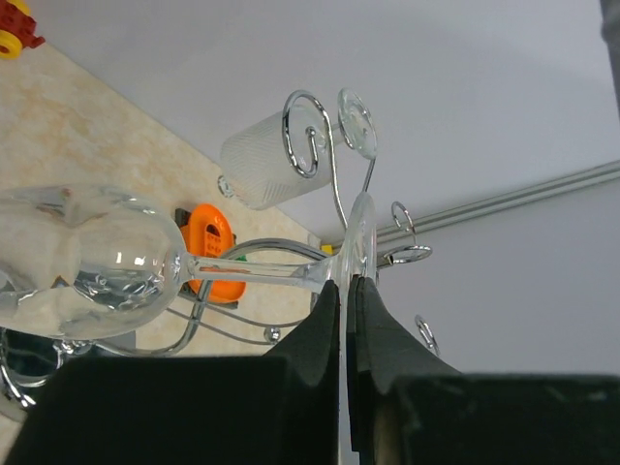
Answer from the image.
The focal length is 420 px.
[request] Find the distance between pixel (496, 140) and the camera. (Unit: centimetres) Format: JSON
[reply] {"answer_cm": 74.9}
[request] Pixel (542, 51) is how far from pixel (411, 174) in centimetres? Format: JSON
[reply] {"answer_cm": 32.7}
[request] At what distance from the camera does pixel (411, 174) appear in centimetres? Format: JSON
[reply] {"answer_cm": 83.0}
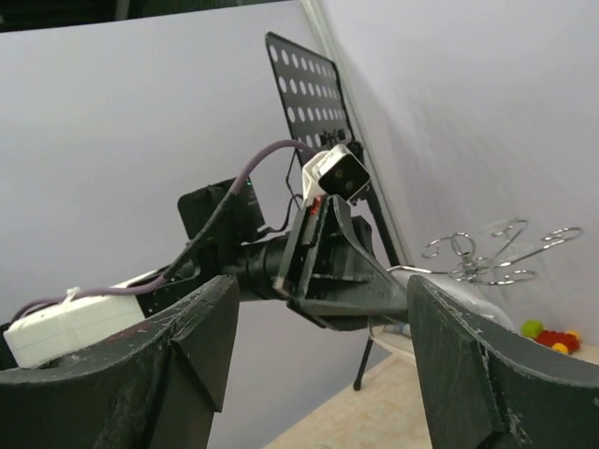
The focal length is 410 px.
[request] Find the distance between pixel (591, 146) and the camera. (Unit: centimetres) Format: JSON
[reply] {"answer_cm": 61.6}
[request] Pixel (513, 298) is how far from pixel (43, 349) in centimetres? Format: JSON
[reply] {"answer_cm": 85.3}
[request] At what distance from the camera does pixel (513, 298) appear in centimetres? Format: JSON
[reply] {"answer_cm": 85.9}
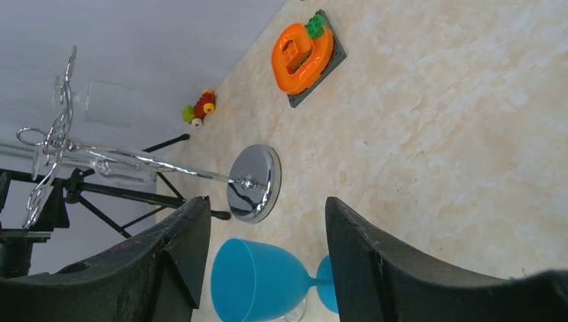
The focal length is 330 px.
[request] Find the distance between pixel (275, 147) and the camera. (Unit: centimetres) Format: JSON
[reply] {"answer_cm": 60.6}
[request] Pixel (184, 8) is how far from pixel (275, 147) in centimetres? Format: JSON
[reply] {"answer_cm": 34.6}
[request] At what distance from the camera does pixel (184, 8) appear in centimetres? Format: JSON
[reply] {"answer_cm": 66.0}
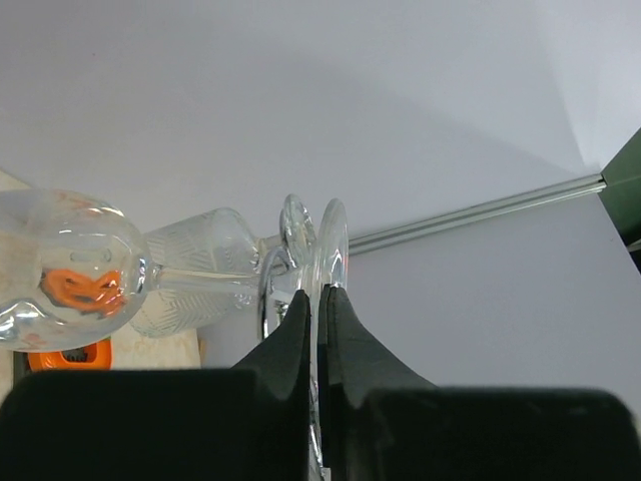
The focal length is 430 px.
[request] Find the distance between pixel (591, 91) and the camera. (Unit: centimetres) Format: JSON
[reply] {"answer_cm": 64.6}
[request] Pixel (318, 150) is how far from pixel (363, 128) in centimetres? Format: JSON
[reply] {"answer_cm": 7.1}
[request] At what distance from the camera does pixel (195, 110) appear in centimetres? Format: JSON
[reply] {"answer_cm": 48.7}
